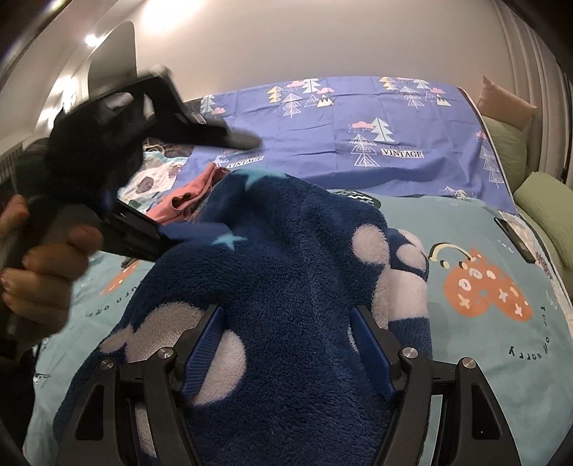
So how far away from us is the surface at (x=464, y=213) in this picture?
That's 35.0 centimetres.
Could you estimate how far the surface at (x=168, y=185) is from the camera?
Its depth is about 89.7 centimetres.
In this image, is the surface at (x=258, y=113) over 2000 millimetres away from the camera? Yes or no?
no
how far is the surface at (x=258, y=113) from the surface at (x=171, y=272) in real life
Roughly 107.9 centimetres.
